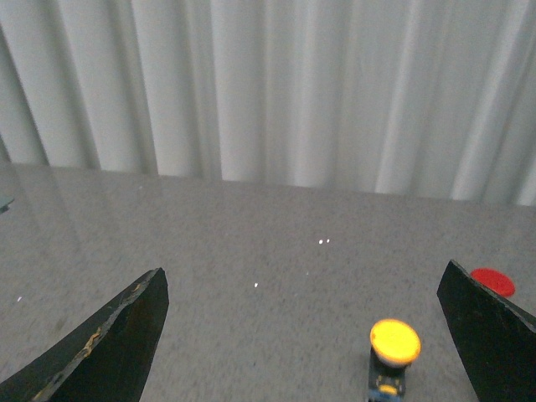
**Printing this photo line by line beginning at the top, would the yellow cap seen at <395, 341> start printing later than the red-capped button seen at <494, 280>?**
yes

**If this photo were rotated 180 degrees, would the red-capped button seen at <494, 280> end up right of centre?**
no

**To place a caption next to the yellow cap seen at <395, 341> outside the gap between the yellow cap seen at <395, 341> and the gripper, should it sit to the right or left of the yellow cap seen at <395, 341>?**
right

